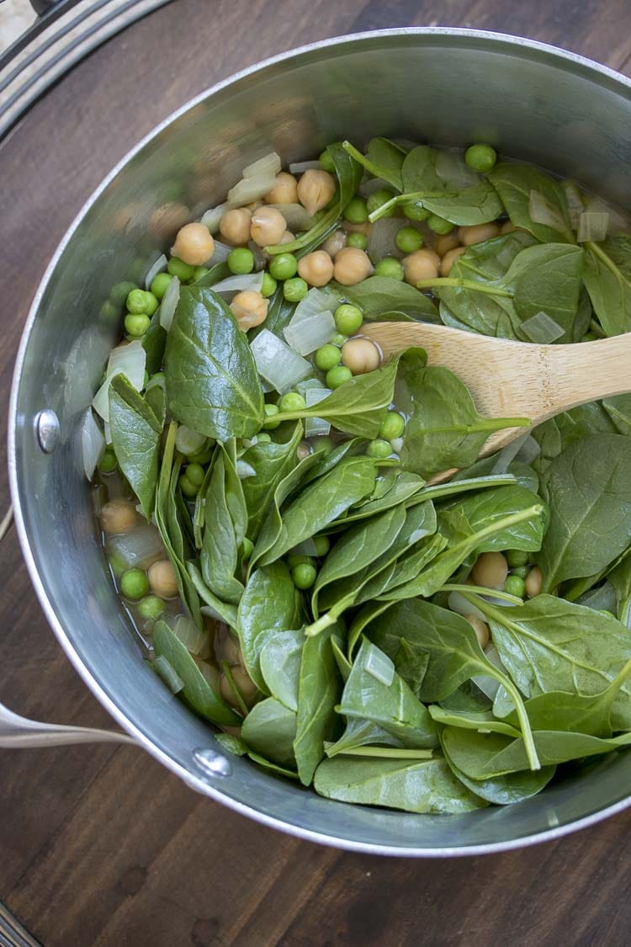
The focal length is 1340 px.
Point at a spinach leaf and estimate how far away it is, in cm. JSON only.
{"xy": [395, 785], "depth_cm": 40.0}
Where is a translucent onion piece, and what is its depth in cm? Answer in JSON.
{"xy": [91, 444], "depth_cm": 42.7}
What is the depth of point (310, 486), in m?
0.422
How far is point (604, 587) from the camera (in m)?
0.434
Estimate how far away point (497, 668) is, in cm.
41.6
